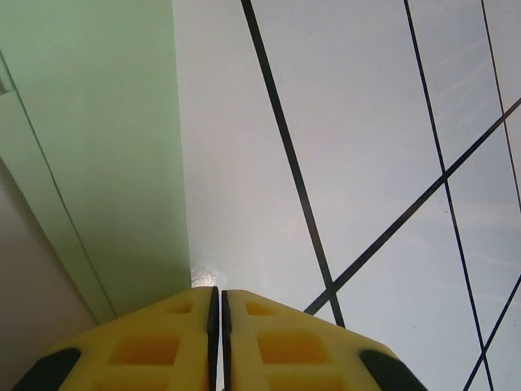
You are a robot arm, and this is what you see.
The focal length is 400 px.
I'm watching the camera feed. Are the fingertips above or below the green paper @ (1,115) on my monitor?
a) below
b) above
a
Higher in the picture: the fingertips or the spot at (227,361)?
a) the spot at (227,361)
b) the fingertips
b
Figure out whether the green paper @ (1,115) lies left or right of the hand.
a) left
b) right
a
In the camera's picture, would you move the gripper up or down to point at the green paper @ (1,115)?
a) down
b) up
b
